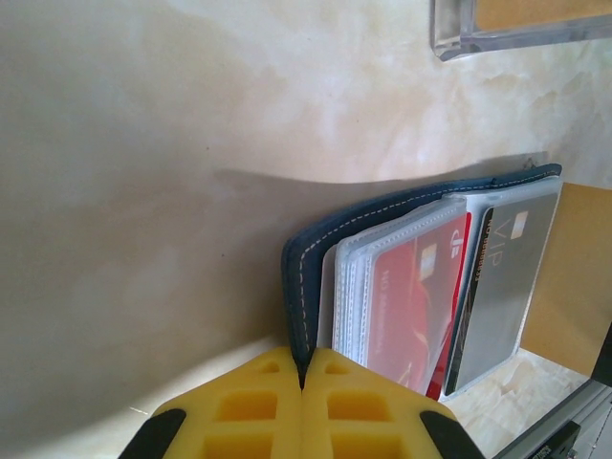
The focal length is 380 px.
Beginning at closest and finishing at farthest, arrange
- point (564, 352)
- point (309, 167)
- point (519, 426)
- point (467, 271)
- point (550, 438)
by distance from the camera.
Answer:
1. point (309, 167)
2. point (467, 271)
3. point (564, 352)
4. point (519, 426)
5. point (550, 438)

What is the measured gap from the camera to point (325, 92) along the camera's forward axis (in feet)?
0.302

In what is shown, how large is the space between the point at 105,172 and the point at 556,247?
0.621 ft

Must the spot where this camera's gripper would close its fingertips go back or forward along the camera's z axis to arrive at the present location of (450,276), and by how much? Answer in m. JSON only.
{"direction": "forward", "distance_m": 0.034}

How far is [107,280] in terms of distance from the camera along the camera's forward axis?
7.6cm

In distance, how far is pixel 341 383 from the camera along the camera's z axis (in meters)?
0.073

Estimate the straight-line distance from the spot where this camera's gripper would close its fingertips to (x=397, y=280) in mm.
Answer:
36

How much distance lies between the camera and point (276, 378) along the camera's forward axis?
0.075 m

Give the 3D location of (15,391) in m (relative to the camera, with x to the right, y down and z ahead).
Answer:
(-0.055, 0.031, 0.072)

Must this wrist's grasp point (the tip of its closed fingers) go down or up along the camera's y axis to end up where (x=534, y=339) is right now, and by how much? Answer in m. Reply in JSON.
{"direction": "down", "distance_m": 0.021}

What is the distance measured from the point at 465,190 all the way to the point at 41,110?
121mm

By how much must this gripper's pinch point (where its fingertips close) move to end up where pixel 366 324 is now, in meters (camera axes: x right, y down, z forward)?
(0.017, -0.009, 0.008)

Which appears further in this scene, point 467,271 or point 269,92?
point 467,271

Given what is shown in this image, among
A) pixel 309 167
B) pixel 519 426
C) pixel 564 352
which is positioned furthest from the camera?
pixel 519 426

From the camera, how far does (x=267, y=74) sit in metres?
0.082

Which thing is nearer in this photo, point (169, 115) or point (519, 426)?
point (169, 115)

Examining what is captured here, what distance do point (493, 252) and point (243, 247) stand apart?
0.100 metres

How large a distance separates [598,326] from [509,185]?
89 millimetres

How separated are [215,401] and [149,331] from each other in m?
0.026

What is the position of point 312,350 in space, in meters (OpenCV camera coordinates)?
(0.003, 0.029, 0.094)

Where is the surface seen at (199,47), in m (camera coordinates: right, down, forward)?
(-0.019, -0.036, 0.072)

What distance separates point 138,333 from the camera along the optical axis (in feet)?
0.272

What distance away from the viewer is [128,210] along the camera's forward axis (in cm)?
7.4

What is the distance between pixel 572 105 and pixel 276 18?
162 millimetres

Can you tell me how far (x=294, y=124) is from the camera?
90 millimetres

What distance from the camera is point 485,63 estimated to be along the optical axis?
0.410 feet

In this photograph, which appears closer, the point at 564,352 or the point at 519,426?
the point at 564,352
